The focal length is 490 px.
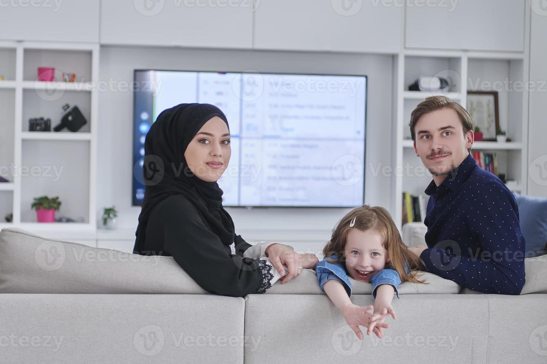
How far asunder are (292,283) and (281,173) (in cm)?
283

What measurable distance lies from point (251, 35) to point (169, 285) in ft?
9.68

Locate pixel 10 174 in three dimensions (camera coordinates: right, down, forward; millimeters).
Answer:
(-2142, -62, 3967)

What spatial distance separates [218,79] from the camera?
401 cm

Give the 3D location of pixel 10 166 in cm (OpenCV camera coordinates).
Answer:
(-214, -13, 397)

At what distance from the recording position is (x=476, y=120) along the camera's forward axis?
14.1ft

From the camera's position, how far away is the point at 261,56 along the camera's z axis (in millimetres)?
4145

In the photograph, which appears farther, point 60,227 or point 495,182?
point 60,227

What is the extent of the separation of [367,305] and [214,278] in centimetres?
38

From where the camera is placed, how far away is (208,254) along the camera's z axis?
3.96 ft

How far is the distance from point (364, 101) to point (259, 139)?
37.2 inches

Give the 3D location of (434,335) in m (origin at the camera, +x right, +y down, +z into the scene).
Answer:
(0.40, 0.38, 1.22)

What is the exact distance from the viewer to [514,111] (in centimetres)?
424

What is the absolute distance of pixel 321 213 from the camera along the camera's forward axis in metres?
4.24

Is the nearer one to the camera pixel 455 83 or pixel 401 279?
pixel 401 279

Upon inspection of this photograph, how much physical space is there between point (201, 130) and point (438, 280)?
835 mm

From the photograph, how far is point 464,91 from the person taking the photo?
4062 mm

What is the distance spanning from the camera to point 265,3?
12.5 ft

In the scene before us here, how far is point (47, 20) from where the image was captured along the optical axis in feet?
12.1

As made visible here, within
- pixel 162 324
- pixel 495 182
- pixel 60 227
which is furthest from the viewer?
pixel 60 227

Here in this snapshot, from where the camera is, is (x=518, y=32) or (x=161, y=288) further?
(x=518, y=32)

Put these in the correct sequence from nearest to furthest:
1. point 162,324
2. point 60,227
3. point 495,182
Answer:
point 162,324 < point 495,182 < point 60,227

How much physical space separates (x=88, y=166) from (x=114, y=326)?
317cm
